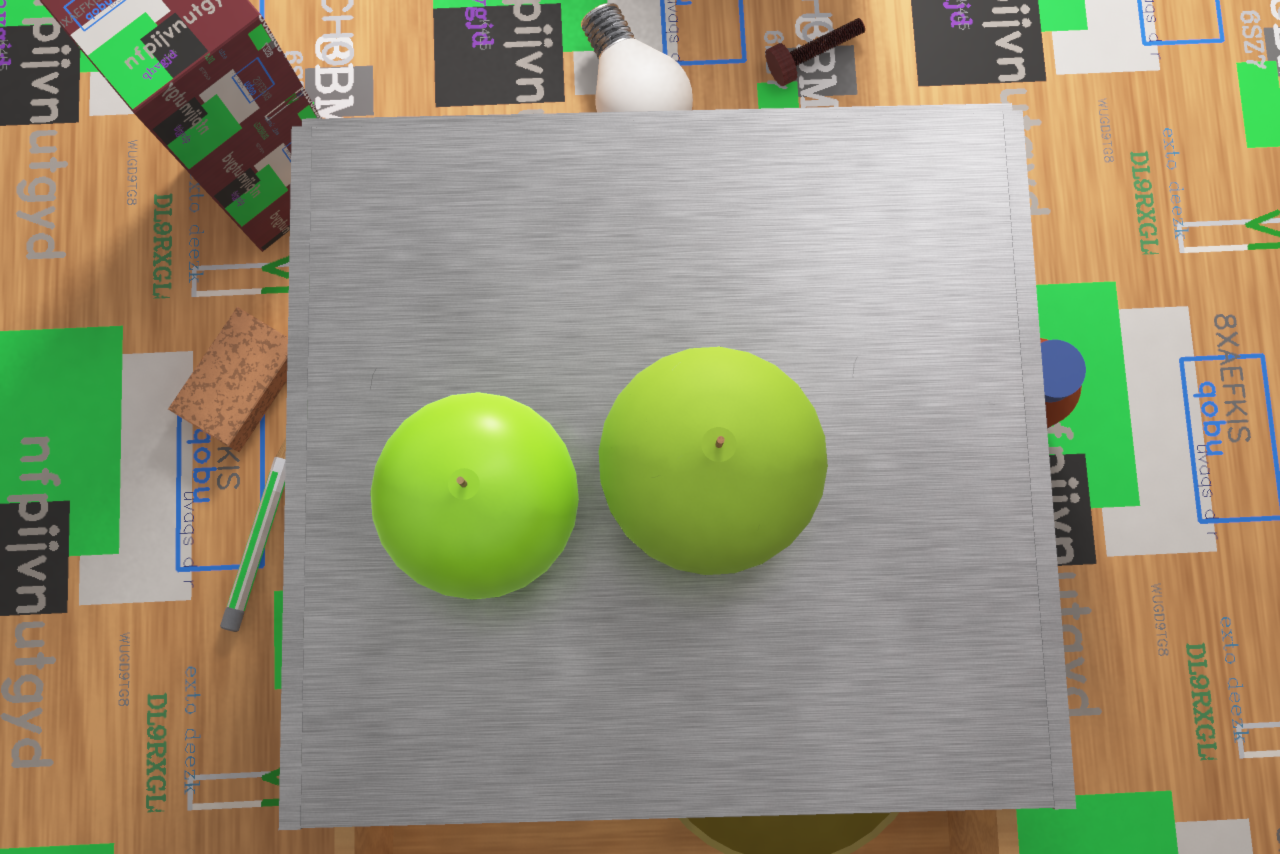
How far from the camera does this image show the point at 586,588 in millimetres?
521

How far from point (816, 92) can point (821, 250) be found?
1.015 feet

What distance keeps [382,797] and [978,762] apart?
0.743 feet

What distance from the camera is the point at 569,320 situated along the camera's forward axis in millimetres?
538

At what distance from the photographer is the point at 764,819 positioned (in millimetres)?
608

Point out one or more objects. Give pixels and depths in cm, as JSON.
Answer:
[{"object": "box", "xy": [235, 380], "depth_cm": 76.5}, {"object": "bolt", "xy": [789, 61], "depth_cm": 80.0}]

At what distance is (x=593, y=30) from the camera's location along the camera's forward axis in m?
0.788

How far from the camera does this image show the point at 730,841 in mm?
590

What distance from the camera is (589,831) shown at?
2.034ft

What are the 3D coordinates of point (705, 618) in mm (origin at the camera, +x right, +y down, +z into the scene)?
(25, 74, 519)

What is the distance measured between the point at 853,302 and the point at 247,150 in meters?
0.339

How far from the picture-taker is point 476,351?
1.759 feet

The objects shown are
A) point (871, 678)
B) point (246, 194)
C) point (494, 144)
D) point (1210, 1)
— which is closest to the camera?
point (871, 678)

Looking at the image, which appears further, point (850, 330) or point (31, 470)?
point (31, 470)

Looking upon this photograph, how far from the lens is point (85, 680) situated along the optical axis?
0.760 metres

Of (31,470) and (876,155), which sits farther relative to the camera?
(31,470)

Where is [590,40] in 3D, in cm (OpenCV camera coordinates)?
(-2.9, -22.9, 79.6)

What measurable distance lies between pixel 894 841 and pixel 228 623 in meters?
0.383
